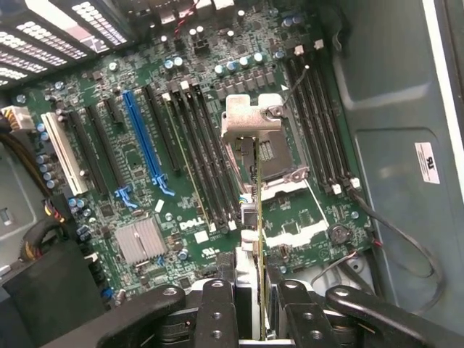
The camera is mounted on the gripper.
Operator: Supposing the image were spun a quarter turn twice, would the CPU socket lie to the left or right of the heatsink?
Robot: Left.
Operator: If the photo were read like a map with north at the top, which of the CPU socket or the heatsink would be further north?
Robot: The CPU socket.
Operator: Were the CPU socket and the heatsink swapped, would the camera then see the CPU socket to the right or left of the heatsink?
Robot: Left.
